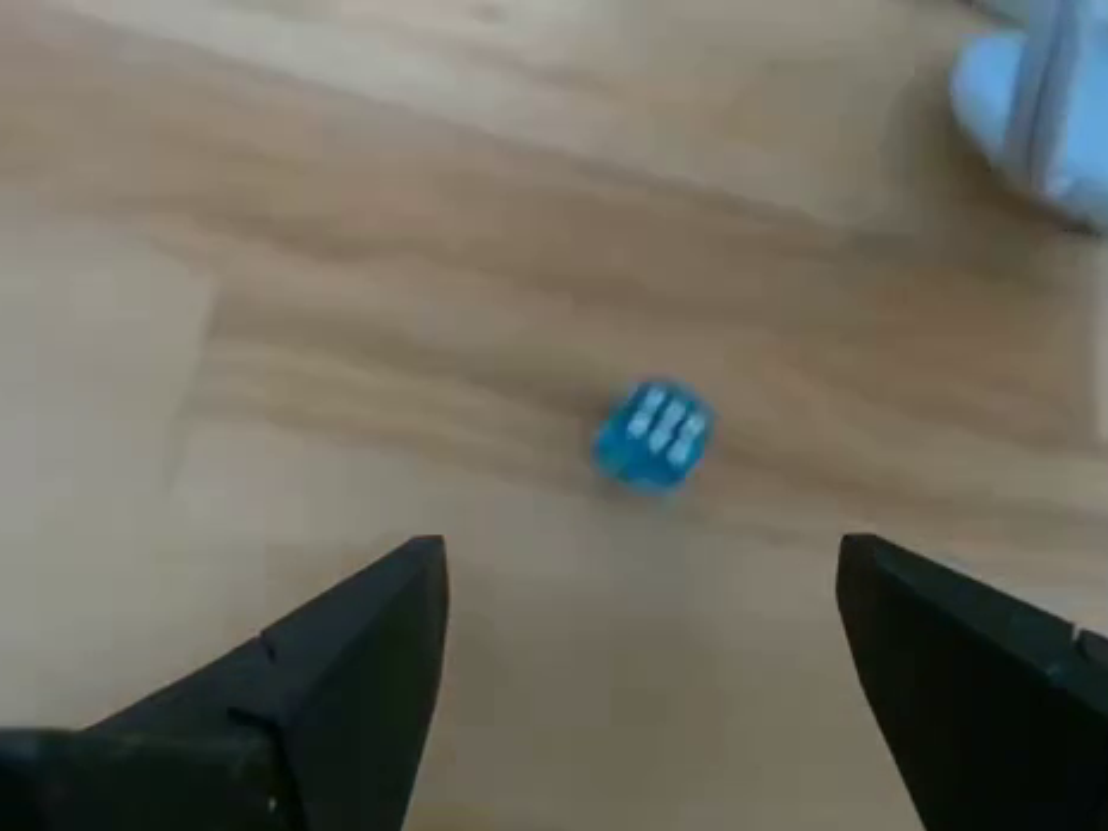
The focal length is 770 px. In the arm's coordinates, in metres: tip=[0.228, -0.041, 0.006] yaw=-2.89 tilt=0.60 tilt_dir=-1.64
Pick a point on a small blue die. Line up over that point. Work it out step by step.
Small blue die: at (653, 435)
Spot straight below the gripper: (611, 563)
Error right in the picture ≈ 0.005 m
Error up in the picture ≈ 0.022 m
Picture right, in the arm's axes = (cos(yaw), sin(yaw)) = (cos(-2.89), sin(-2.89)) = (-0.969, -0.249)
Picture up, in the arm's axes = (-sin(yaw), cos(yaw)) = (0.249, -0.969)
Move = error right × picture right + error up × picture up = 0.005 × (-0.969, -0.249) + 0.022 × (0.249, -0.969) = (0.001, -0.023) m
New position = tip + move = (0.228, -0.041) + (0.001, -0.023) = (0.229, -0.064) m
Distance to move = √(0.001² + (-0.023)²) = 0.023 m
Lined up before moving (within 0.02 m)? 0.023 ≥ 0.02, so no
